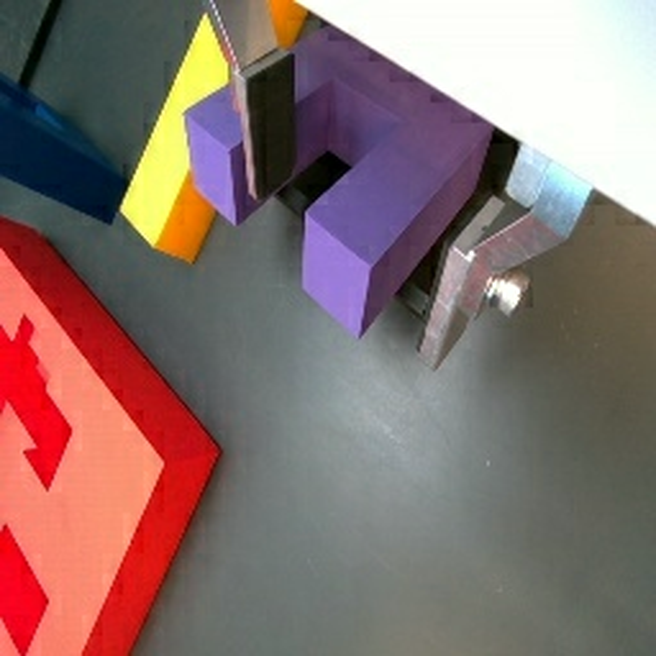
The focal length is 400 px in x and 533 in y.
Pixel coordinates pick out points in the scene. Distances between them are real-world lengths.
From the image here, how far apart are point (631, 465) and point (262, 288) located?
0.671 ft

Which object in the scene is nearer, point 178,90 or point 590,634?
point 590,634

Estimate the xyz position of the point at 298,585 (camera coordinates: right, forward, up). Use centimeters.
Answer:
(-1.3, 23.2, -11.1)

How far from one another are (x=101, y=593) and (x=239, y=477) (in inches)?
3.40

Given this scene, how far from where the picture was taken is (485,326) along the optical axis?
0.679ft

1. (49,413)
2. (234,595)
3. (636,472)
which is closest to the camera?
(636,472)

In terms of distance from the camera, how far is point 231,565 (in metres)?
0.249

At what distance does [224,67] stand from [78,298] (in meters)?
0.163

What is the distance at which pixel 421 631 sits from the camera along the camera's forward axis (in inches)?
8.11

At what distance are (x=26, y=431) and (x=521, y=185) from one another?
0.304 meters

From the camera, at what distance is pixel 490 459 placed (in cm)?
20.1

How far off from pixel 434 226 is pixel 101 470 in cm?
20.2

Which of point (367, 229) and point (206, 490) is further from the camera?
point (206, 490)

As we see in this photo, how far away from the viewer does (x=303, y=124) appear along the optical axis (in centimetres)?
18.9

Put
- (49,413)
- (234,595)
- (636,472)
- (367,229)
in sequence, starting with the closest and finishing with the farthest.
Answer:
(367,229) < (636,472) < (234,595) < (49,413)

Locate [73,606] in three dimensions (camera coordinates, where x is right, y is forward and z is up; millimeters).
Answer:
(-140, 224, -117)

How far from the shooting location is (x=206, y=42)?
242 millimetres

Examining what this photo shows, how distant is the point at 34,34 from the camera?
1.152 feet

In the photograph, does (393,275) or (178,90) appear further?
(178,90)

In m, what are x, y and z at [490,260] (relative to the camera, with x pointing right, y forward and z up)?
(0.046, 0.107, 0.014)

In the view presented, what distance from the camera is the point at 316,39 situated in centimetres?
20.7

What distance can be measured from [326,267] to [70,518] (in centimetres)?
19.5

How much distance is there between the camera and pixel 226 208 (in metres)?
0.180
